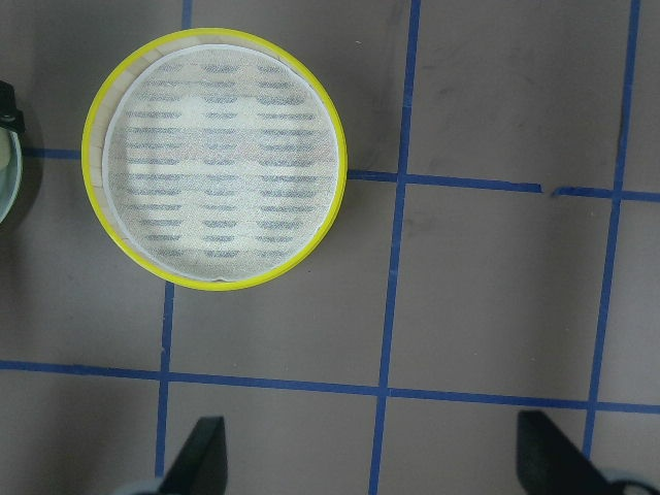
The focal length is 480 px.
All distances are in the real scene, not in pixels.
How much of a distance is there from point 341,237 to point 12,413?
42.2 centimetres

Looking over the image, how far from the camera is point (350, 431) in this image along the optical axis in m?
0.541

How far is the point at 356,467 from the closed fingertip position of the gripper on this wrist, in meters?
0.431

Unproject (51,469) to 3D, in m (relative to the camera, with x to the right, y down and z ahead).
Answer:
(-0.326, 0.258, 0.541)

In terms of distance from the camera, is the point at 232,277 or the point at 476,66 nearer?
the point at 232,277

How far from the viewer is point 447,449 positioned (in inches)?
21.38

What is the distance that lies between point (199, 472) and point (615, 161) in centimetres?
54.8

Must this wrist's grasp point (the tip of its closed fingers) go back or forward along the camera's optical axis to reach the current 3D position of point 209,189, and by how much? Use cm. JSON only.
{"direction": "forward", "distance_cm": 27.2}

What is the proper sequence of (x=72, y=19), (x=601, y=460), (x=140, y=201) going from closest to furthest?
1. (x=140, y=201)
2. (x=72, y=19)
3. (x=601, y=460)

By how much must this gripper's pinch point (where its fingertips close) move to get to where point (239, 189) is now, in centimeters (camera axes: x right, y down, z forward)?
(-9.8, -11.0, 27.3)

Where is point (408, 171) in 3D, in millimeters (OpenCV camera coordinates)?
(79, -80, 521)

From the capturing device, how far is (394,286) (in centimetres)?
52.9

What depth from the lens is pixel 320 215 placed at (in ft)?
1.424

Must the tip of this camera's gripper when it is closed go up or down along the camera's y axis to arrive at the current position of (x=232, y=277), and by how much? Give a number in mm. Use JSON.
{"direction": "up", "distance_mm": 29}

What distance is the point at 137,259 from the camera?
1.365 ft

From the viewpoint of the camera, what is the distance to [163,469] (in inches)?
21.36

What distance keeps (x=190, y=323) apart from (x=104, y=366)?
109mm

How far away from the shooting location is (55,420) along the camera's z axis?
537 millimetres

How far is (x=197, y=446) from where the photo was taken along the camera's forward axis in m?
0.125

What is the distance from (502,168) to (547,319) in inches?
6.92

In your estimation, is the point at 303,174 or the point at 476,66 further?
the point at 476,66

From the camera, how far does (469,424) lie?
541mm

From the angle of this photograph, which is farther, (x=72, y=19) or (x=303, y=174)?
(x=72, y=19)

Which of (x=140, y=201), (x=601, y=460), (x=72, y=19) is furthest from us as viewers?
(x=601, y=460)

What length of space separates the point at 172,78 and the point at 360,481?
46.9cm

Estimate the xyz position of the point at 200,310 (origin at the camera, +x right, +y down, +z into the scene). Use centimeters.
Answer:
(-15.1, 7.4, 52.9)

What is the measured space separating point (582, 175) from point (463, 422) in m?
0.305
